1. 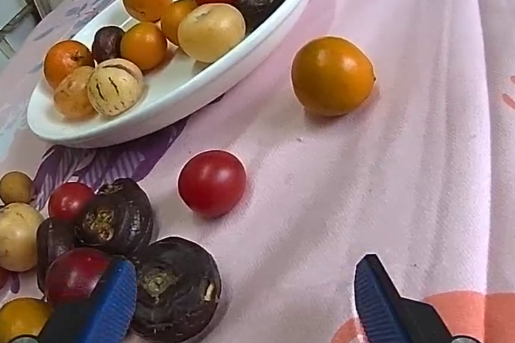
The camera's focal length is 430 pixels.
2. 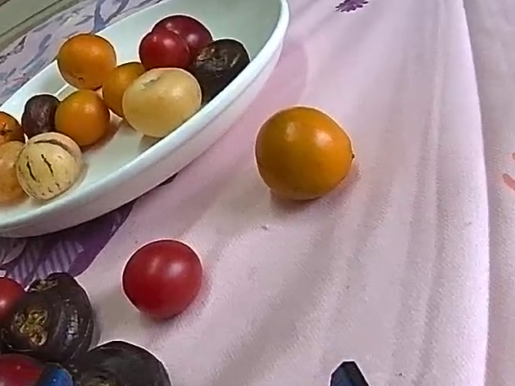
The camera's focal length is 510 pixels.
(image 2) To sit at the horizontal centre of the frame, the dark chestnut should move right.
